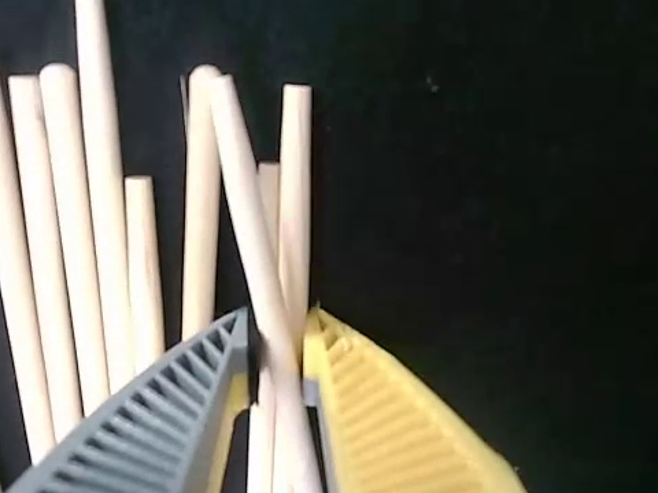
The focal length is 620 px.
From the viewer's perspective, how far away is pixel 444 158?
0.376 ft

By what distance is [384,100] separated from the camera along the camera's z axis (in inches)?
4.37

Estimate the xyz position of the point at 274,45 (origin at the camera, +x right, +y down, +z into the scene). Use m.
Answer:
(-0.009, -0.035, 0.108)

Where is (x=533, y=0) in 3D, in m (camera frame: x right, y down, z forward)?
(0.034, -0.041, 0.104)

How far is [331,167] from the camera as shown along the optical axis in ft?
0.382

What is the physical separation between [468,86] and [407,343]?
0.052 m

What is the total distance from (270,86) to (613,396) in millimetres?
93

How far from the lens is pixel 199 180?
0.386 feet

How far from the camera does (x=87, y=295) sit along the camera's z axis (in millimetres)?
127

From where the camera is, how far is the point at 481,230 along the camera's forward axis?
0.392 ft

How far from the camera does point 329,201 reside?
0.389 ft

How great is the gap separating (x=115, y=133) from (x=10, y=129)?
0.021 meters

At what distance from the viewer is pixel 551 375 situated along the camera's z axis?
13.1 cm

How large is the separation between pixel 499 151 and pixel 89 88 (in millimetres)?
75

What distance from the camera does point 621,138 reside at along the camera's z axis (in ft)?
0.369

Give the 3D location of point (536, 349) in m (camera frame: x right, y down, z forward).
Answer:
(0.042, 0.021, 0.129)

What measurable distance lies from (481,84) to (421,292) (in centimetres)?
4.1

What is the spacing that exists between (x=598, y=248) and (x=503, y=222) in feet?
0.060
